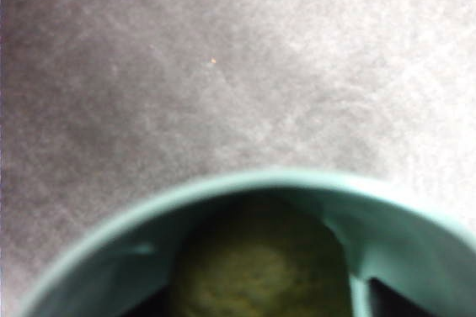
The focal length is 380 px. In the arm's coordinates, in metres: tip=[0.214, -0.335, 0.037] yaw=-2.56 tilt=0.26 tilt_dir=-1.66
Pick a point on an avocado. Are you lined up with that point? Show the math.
Avocado: pixel (261, 308)
Spot straight below the gripper: (279, 289)
Error right in the image ≈ -0.010 m
Error up in the image ≈ 0.012 m, ignoring height (the point only appears below the landing spot because of the viewpoint)
Image right, in the arm's axes = (cos(yaw), sin(yaw)) = (cos(-2.56), sin(-2.56)) = (-0.836, -0.549)
Image up, in the arm's axes = (-sin(yaw), cos(yaw)) = (0.549, -0.836)
Move = error right × image right + error up × image up = -0.010 × (-0.836, -0.549) + 0.012 × (0.549, -0.836) = (0.015, -0.005) m
Goal = tip + move = (0.214, -0.335) + (0.015, -0.005) = (0.229, -0.340) m
Distance to move = √(0.015² + (-0.005)²) = 0.016 m
Lined up (within 0.02 m)? 0.016 < 0.02, so yes
